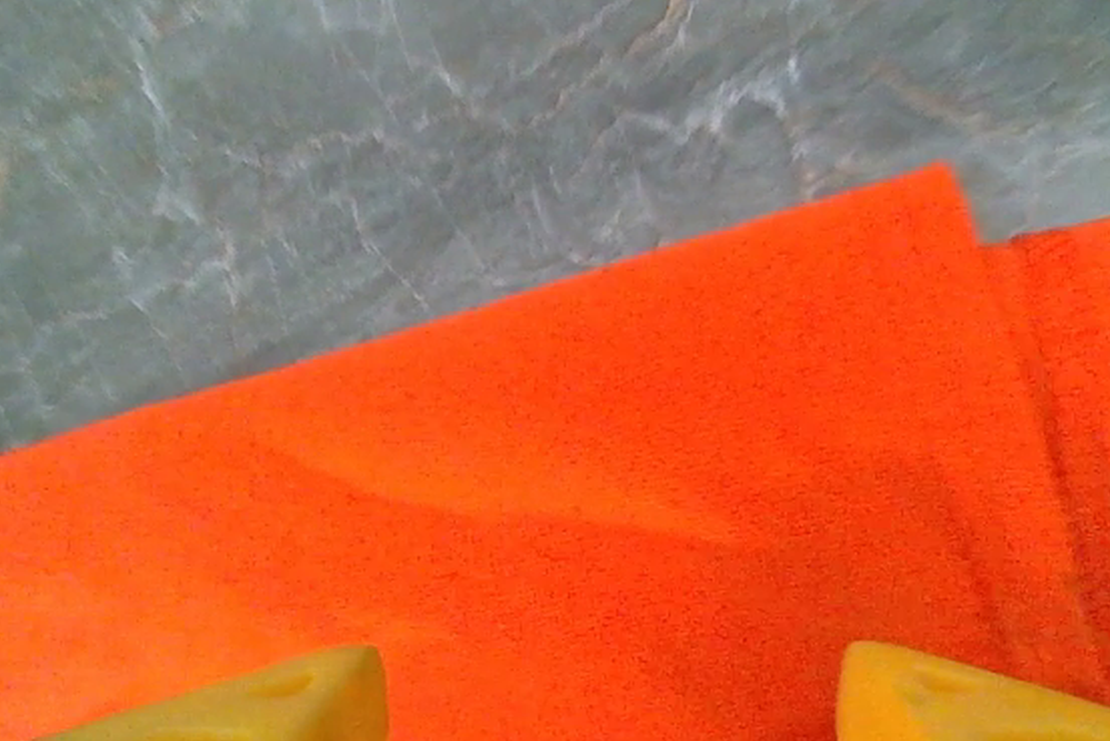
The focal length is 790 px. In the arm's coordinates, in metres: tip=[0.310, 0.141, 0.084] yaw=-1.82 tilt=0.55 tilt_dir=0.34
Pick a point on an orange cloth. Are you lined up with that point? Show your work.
Orange cloth: pixel (613, 503)
Going straight down, the gripper lands at: (699, 583)
Error right in the picture: about -0.017 m
Error up in the picture: about 0.013 m
Picture right, in the arm's axes = (cos(yaw), sin(yaw)) = (cos(-1.82), sin(-1.82)) = (-0.247, -0.969)
Picture up, in the arm's axes = (-sin(yaw), cos(yaw)) = (0.969, -0.247)
Move = error right * picture right + error up * picture up = -0.017 * (-0.247, -0.969) + 0.013 * (0.969, -0.247) = (0.017, 0.013) m
Target = tip + move = (0.310, 0.141) + (0.017, 0.013) = (0.327, 0.154) m
Length of the move = sqrt(0.017^2 + 0.013^2) = 0.021 m
Lined up (within 0.02 m)? 0.021 >= 0.02, so no
